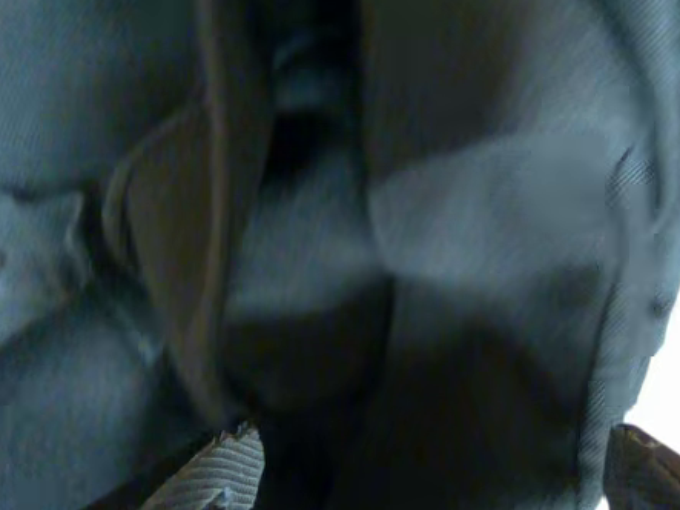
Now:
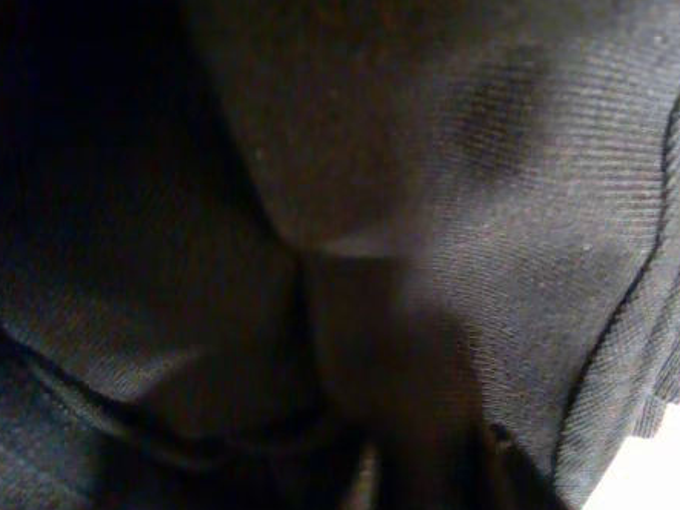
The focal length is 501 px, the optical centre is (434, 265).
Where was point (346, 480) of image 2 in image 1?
on the gripper
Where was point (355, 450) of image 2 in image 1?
on the gripper
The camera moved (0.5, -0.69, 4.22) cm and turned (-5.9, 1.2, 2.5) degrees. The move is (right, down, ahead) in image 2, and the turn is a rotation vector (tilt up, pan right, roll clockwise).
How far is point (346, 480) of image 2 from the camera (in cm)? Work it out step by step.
In image 1: it moves with the camera, so can't triangulate
Depth ≈ 6.8 cm
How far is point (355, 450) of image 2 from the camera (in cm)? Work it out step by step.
In image 1: it moves with the camera, so can't triangulate
Depth ≈ 7.7 cm
